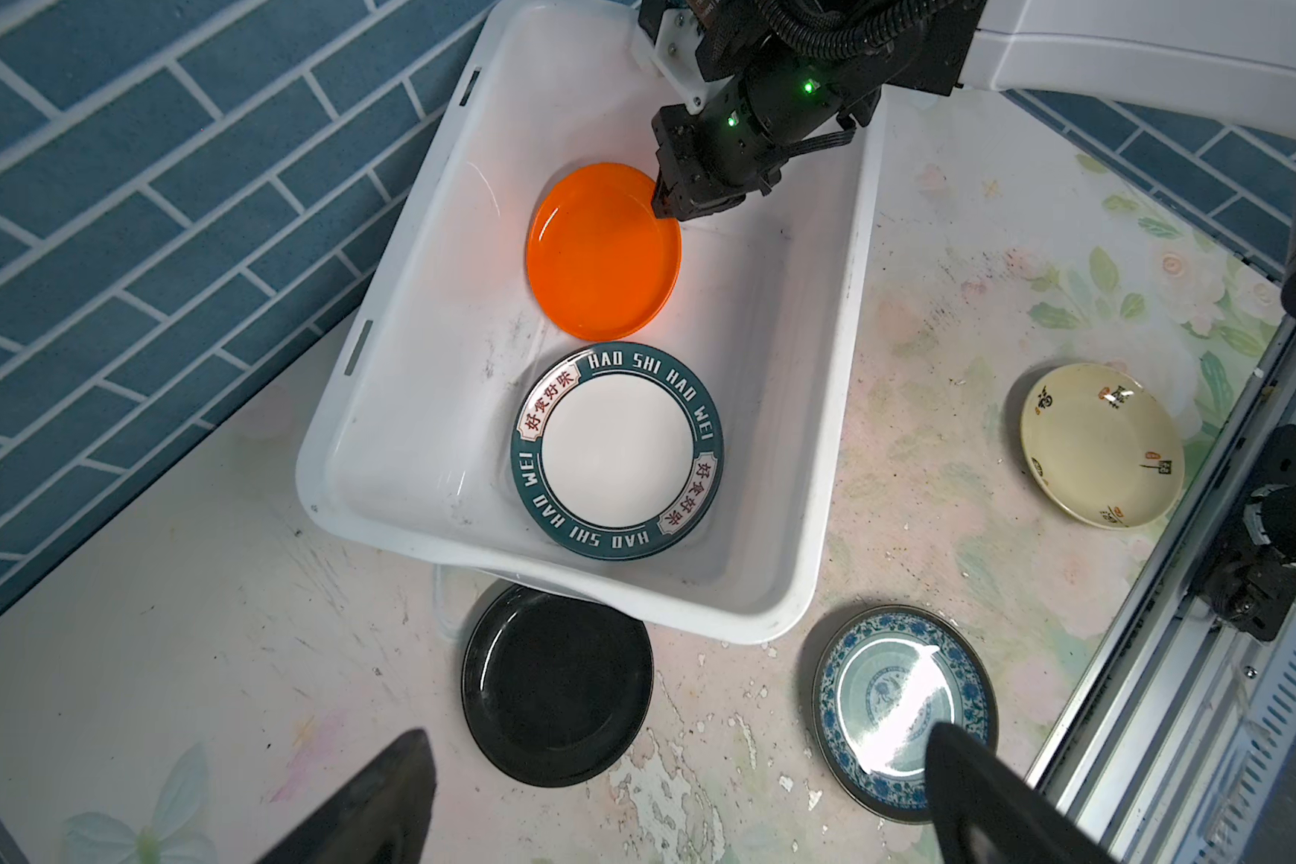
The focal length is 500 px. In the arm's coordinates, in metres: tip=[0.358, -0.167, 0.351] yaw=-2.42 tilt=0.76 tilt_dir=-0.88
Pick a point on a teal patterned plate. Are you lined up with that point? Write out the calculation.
Teal patterned plate: pixel (886, 697)
Where the gripper would land if lowered vertically: (657, 652)
Error right in the picture ≈ 0.190 m
Error up in the picture ≈ -0.034 m
Picture right, in the arm's axes = (cos(yaw), sin(yaw)) = (cos(-2.42), sin(-2.42)) = (-0.751, -0.661)
Picture up, in the arm's axes = (-sin(yaw), cos(yaw)) = (0.661, -0.751)
Move = error right × picture right + error up × picture up = 0.190 × (-0.751, -0.661) + (-0.034) × (0.661, -0.751) = (-0.165, -0.100) m
New position = tip + move = (0.358, -0.167) + (-0.165, -0.100) = (0.193, -0.267) m
Distance to move = √((-0.165)² + (-0.100)²) = 0.193 m
Lined up (within 0.02 m)? 0.193 ≥ 0.02, so no
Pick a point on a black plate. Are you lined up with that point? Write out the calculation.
Black plate: pixel (556, 682)
Where the gripper would land if lowered vertically: (657, 652)
Error right in the picture ≈ -0.080 m
Error up in the picture ≈ -0.020 m
Picture right, in the arm's axes = (cos(yaw), sin(yaw)) = (cos(-2.42), sin(-2.42)) = (-0.751, -0.661)
Picture up, in the arm's axes = (-sin(yaw), cos(yaw)) = (0.661, -0.751)
Move = error right × picture right + error up × picture up = -0.080 × (-0.751, -0.661) + (-0.020) × (0.661, -0.751) = (0.047, 0.068) m
New position = tip + move = (0.358, -0.167) + (0.047, 0.068) = (0.405, -0.099) m
Distance to move = √(0.047² + 0.068²) = 0.083 m
Lined up (within 0.02 m)? 0.083 ≥ 0.02, so no
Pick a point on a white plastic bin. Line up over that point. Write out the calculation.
White plastic bin: pixel (413, 358)
Where the gripper would land if lowered vertically: (657, 652)
Error right in the picture ≈ -0.173 m
Error up in the picture ≈ 0.188 m
Picture right, in the arm's axes = (cos(yaw), sin(yaw)) = (cos(-2.42), sin(-2.42)) = (-0.751, -0.661)
Picture up, in the arm's axes = (-sin(yaw), cos(yaw)) = (0.661, -0.751)
Move = error right × picture right + error up × picture up = -0.173 × (-0.751, -0.661) + 0.188 × (0.661, -0.751) = (0.254, -0.027) m
New position = tip + move = (0.358, -0.167) + (0.254, -0.027) = (0.612, -0.194) m
Distance to move = √(0.254² + (-0.027)²) = 0.255 m
Already lined up (within 0.02 m)? 0.255 ≥ 0.02, so no
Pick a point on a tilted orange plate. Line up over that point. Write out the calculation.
Tilted orange plate: pixel (599, 255)
Where the gripper would land if lowered vertically: (657, 652)
Error right in the picture ≈ -0.057 m
Error up in the picture ≈ 0.330 m
Picture right, in the arm's axes = (cos(yaw), sin(yaw)) = (cos(-2.42), sin(-2.42)) = (-0.751, -0.661)
Picture up, in the arm's axes = (-sin(yaw), cos(yaw)) = (0.661, -0.751)
Move = error right × picture right + error up × picture up = -0.057 × (-0.751, -0.661) + 0.330 × (0.661, -0.751) = (0.261, -0.210) m
New position = tip + move = (0.358, -0.167) + (0.261, -0.210) = (0.619, -0.377) m
Distance to move = √(0.261² + (-0.210)²) = 0.335 m
Already lined up (within 0.02 m)? 0.335 ≥ 0.02, so no
